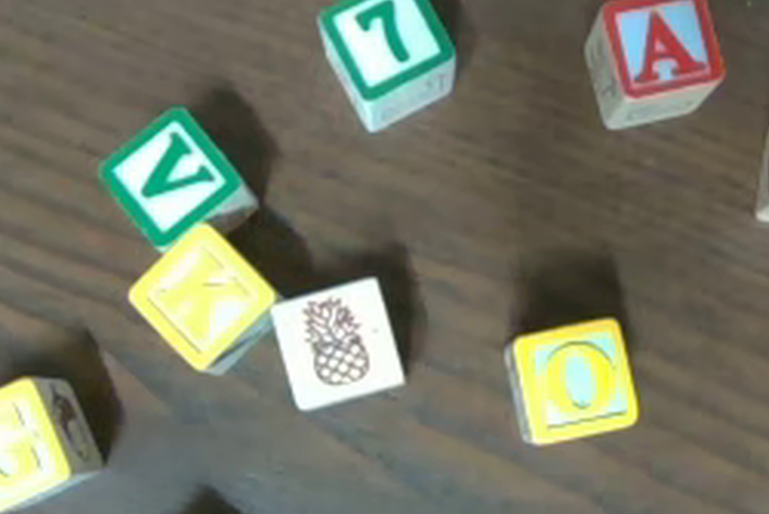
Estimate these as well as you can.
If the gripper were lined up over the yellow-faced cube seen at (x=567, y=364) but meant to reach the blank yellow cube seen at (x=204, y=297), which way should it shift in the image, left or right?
left
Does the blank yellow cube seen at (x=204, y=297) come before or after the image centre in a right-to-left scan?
after
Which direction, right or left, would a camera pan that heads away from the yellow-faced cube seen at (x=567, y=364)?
left
